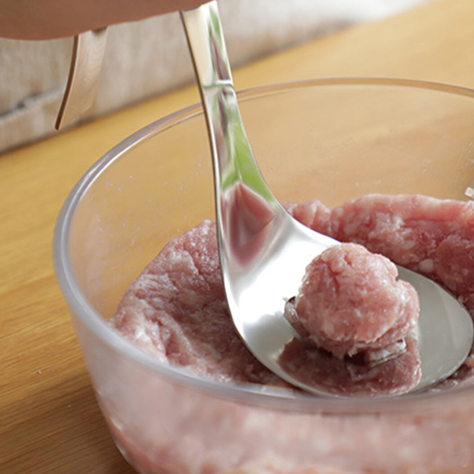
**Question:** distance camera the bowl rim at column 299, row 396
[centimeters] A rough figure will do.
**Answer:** Close to 41 centimeters.

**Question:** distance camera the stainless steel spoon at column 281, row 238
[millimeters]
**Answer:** Depth: 456 millimeters.

